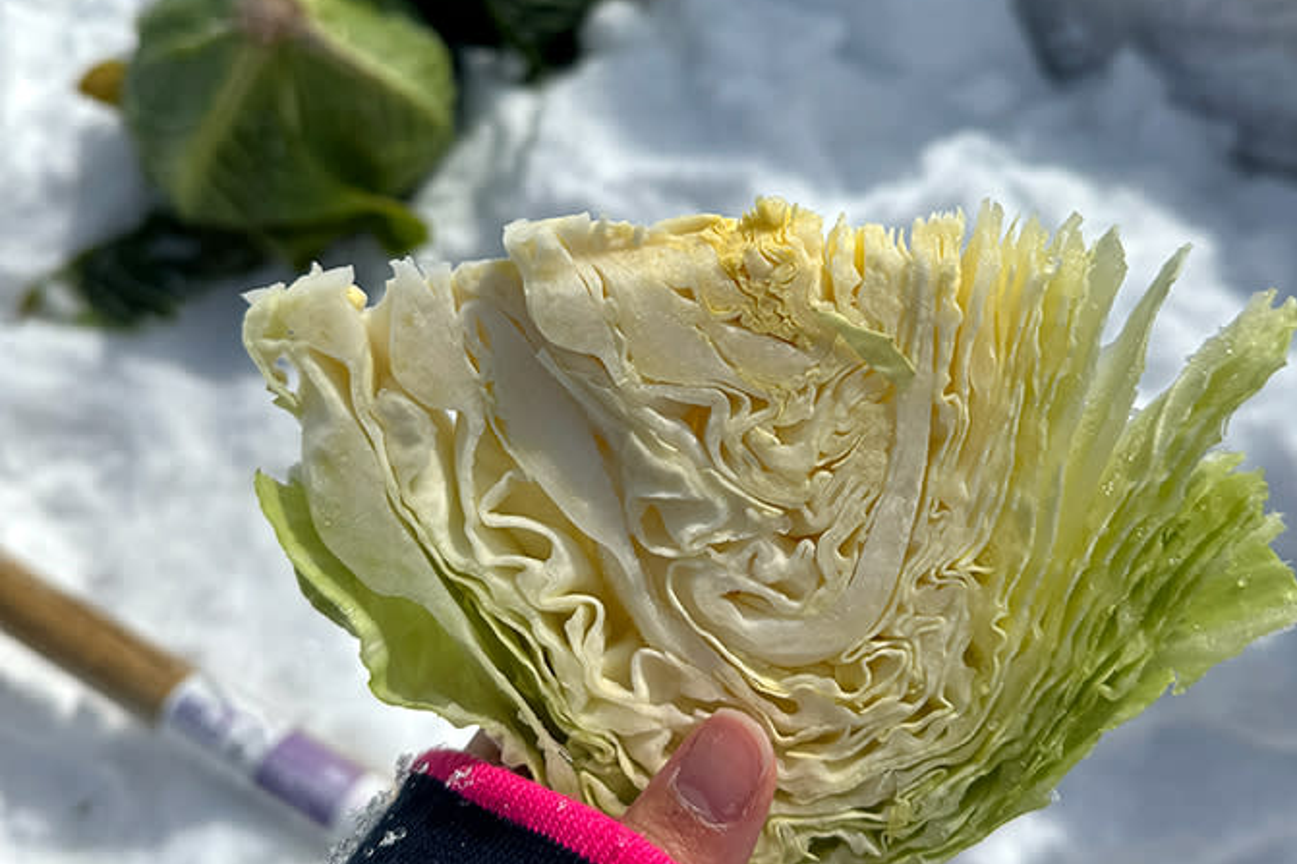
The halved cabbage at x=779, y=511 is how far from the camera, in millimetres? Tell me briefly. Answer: The halved cabbage at x=779, y=511 sits about 384 mm away.
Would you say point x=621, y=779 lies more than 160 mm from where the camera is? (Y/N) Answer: Y.
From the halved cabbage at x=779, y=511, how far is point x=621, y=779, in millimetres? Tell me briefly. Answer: ~56 mm
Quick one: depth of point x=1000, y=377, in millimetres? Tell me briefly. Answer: Its depth is about 377 mm.
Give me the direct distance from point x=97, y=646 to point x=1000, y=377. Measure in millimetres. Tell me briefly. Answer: It comes to 279 mm.
